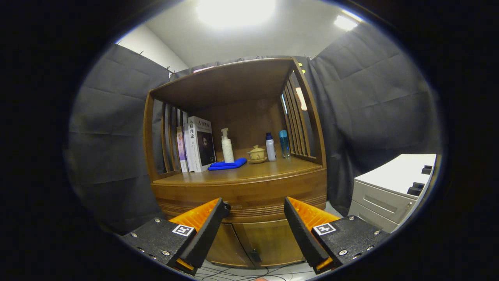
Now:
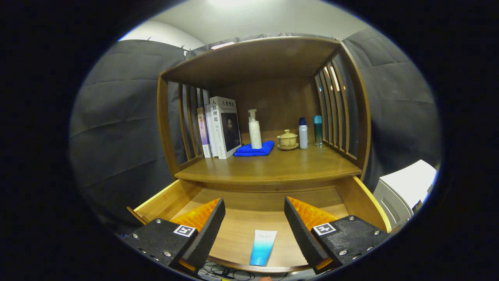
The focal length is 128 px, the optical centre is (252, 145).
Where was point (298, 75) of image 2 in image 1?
[265, 96]
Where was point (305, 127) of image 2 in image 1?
[271, 141]
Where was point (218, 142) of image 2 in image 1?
[194, 157]
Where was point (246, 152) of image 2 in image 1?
[219, 165]
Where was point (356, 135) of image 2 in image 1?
[329, 148]
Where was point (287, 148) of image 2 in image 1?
[257, 161]
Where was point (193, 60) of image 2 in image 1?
[176, 82]
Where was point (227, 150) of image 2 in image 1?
[202, 165]
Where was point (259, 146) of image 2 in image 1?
[232, 161]
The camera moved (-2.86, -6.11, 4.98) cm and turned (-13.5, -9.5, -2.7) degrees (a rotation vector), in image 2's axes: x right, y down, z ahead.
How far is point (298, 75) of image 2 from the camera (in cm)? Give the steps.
Match in image 1: (265, 96)
Lens distortion: too large to triangulate
Depth ≈ 48.1 cm
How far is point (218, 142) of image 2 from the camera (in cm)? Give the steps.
Match in image 1: (194, 157)
Lens distortion: too large to triangulate
Depth ≈ 48.1 cm
